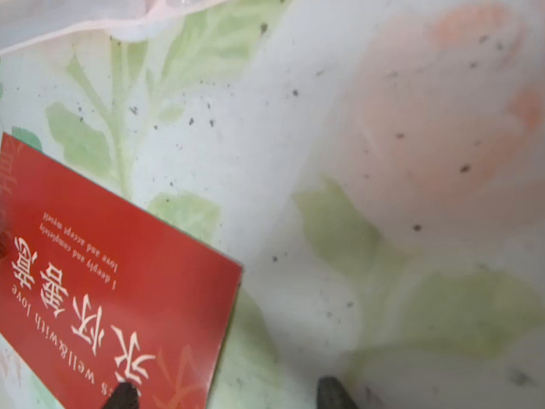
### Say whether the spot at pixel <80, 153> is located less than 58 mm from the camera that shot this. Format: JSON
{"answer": false}

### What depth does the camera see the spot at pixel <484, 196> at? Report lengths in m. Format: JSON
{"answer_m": 0.083}

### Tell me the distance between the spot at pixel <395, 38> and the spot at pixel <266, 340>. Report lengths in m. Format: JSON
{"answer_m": 0.079}

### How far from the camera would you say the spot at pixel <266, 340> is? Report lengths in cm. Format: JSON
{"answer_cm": 11.1}

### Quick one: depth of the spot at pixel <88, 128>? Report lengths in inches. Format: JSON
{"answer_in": 5.5}

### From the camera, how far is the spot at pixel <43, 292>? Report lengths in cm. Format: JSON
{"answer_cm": 16.4}

